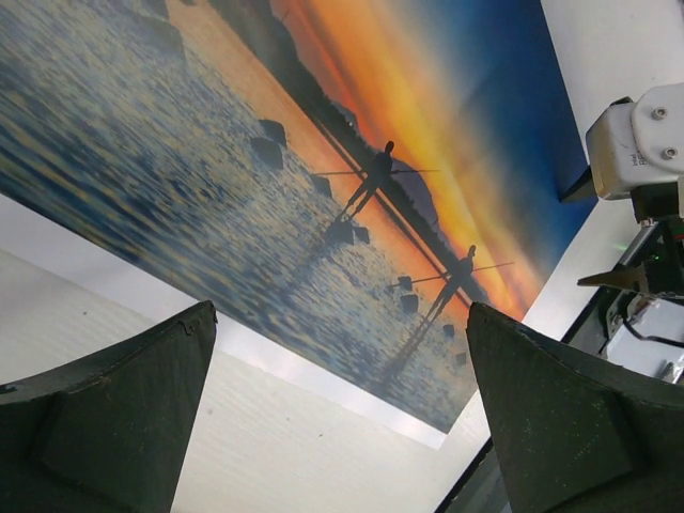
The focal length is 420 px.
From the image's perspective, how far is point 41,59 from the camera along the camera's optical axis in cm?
12.6

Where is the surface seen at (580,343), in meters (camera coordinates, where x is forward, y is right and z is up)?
(0.476, 0.273, -0.088)

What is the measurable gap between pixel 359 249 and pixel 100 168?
131 millimetres

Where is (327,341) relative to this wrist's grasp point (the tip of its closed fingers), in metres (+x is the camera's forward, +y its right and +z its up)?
(0.093, -0.008, -0.026)

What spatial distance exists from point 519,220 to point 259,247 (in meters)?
0.216

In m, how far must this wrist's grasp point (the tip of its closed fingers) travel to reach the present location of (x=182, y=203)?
0.079

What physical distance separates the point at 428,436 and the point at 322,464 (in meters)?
0.111

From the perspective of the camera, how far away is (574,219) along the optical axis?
0.373 meters

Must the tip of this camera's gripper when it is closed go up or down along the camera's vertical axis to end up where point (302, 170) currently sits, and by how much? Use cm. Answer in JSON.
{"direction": "up", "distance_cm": 6.2}

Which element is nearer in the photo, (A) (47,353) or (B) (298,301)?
(A) (47,353)

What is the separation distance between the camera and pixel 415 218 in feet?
0.823

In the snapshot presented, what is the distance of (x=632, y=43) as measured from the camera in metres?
0.328

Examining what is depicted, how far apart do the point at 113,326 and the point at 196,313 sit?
5.9cm

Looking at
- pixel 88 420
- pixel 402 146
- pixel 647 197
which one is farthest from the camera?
pixel 402 146

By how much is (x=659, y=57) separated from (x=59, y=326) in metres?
0.491

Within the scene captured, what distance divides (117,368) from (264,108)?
124 millimetres

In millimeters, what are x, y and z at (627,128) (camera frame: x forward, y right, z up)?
(189, 131, 64)

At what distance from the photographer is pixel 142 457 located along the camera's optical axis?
0.315 ft

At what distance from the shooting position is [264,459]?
0.244m

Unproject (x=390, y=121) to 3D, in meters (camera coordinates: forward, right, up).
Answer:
(0.215, 0.024, 0.075)

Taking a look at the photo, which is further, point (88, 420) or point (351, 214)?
point (351, 214)

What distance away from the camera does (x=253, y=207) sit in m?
0.187

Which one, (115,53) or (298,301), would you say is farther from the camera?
(298,301)

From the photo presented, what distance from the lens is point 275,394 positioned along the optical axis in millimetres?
232

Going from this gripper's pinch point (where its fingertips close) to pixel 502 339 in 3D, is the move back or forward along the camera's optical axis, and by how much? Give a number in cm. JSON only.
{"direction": "back", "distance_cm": 3.5}

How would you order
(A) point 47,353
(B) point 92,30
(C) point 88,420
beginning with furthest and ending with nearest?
1. (A) point 47,353
2. (B) point 92,30
3. (C) point 88,420

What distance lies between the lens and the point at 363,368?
0.269m
